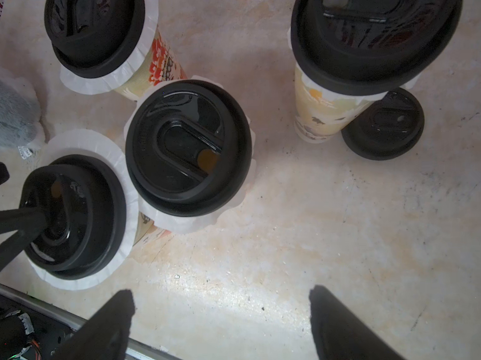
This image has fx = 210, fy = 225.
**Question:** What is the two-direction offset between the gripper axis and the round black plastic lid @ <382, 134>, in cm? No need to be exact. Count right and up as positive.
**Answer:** (20, 2)

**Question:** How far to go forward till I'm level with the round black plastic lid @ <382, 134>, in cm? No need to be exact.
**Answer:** 20

